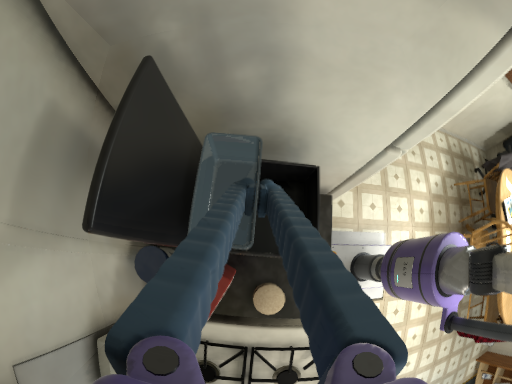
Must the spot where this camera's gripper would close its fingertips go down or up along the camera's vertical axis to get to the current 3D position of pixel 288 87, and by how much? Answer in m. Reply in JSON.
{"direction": "up", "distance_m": 0.152}

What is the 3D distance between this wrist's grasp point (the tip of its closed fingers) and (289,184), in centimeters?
18.7

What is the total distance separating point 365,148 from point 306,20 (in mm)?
309

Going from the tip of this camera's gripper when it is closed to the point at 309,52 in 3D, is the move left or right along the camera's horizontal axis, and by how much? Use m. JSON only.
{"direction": "right", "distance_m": 0.062}

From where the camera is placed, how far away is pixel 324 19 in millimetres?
163

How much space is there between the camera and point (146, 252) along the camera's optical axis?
43.9 cm

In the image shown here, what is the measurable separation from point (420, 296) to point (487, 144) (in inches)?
129.56

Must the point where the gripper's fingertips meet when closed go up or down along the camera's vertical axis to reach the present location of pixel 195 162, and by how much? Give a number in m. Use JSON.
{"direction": "up", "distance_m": 0.051}

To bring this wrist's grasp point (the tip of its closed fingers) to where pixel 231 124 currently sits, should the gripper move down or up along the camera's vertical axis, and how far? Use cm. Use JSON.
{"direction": "up", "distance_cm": 13.0}

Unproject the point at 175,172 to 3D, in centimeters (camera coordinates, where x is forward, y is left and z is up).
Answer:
(25.3, 9.9, 2.4)

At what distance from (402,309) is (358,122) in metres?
1.90

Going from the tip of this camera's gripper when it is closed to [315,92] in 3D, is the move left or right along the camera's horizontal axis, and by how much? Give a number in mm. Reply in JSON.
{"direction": "right", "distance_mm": 85}

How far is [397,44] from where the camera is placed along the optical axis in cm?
16.6

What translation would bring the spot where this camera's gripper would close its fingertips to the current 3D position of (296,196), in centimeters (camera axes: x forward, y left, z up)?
(16.4, -8.8, -0.4)

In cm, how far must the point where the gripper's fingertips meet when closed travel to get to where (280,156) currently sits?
21.7

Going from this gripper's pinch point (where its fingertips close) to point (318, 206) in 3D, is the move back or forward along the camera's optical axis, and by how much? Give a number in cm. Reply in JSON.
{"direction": "forward", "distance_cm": 6.3}

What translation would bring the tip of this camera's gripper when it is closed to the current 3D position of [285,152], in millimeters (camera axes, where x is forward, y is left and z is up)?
(168, -65, 94)

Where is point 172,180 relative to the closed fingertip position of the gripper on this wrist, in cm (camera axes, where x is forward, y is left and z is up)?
(-5.6, 10.1, 2.0)

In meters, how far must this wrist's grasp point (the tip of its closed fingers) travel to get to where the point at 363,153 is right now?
0.28

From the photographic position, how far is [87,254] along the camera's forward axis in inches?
12.33
